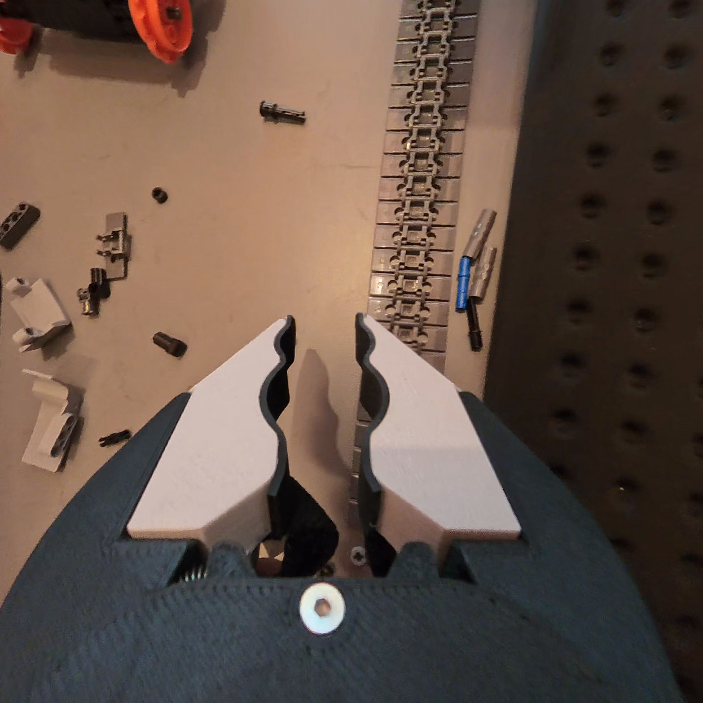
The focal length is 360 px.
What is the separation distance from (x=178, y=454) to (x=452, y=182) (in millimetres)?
173

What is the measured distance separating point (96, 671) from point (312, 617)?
27mm

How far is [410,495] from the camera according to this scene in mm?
69

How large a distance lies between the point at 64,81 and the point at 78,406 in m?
0.201

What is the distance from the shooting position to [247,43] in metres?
0.203

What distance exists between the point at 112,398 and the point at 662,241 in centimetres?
26.5

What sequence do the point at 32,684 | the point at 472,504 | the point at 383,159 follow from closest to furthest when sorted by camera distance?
the point at 32,684, the point at 472,504, the point at 383,159

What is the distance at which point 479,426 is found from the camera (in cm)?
8.6

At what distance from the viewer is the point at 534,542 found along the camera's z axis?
63 mm

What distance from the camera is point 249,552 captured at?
0.237 ft

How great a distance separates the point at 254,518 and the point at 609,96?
20.6cm

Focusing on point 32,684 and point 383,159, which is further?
point 383,159

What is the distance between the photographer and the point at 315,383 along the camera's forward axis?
0.180m

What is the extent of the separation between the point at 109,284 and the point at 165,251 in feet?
0.126

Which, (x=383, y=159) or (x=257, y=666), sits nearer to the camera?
(x=257, y=666)

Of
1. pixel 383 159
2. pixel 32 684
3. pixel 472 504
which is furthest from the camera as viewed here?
pixel 383 159

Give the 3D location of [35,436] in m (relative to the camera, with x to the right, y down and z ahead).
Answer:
(-0.178, 0.048, 0.189)

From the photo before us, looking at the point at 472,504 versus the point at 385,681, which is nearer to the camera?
the point at 385,681

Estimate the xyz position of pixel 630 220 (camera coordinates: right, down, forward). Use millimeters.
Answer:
(109, -52, 153)

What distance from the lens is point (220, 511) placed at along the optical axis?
63 millimetres

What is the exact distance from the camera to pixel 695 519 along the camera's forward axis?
139 millimetres

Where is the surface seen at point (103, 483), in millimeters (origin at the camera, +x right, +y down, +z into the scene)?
(-49, 26, 67)

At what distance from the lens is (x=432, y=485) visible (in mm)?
71
